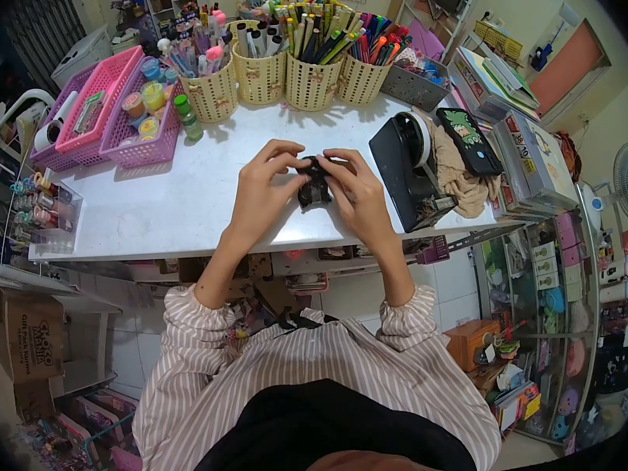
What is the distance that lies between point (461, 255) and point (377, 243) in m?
1.593

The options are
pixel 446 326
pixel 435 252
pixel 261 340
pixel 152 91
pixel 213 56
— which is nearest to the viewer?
pixel 213 56

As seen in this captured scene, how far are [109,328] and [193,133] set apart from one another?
4.568ft

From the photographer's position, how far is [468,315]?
1425 millimetres

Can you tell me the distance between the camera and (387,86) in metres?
0.386

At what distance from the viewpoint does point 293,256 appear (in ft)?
2.459

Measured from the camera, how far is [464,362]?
1.099 m

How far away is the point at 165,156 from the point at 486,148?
1.785 feet

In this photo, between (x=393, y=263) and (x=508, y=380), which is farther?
(x=508, y=380)

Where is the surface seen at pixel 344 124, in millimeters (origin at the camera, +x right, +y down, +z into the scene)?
(52, -184, 371)

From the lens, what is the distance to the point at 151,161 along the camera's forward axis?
0.297 meters

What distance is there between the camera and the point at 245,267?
59.5 cm

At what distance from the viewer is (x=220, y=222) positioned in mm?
306

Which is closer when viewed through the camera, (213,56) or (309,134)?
(213,56)

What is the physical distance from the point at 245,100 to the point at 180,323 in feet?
1.182

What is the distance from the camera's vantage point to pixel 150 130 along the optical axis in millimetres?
288

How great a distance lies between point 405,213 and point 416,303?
131 millimetres

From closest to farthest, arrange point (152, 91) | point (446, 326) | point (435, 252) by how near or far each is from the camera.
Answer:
point (152, 91)
point (435, 252)
point (446, 326)

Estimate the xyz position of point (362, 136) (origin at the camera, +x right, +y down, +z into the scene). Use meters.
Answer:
(0.081, -0.162, 0.370)

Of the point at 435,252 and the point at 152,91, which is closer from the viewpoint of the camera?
the point at 152,91

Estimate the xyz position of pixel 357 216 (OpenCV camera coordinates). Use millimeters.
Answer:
(50, -22, 277)

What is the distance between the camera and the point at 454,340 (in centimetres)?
123.6

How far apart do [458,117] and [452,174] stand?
0.140 meters
